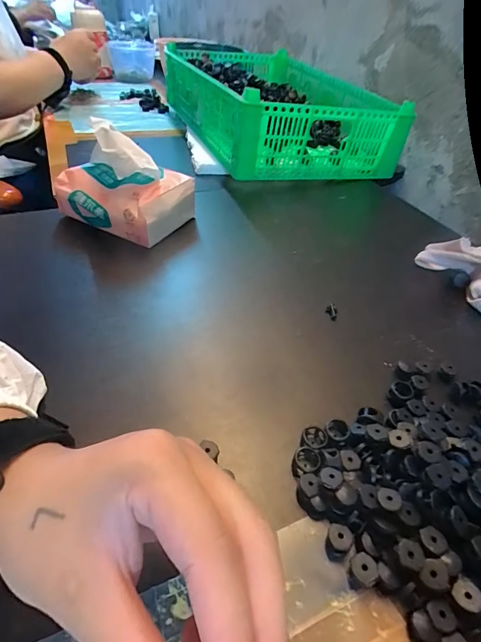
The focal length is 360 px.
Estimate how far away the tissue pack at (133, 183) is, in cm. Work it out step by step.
Endpoints: (67, 167), (174, 232)
True size ~ 14.4 cm
Size in pixels = sqrt((174 - 67)**2 + (232 - 167)**2) = 125 px
Distance from the camera = focal length * true size / size in pixels = 360 * 14.4 / 125 = 41.5 cm
